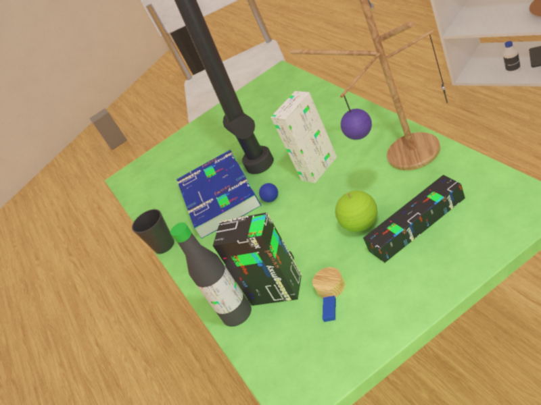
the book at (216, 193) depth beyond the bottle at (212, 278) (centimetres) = 35.2
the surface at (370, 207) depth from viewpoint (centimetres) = 116.1
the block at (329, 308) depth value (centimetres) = 107.8
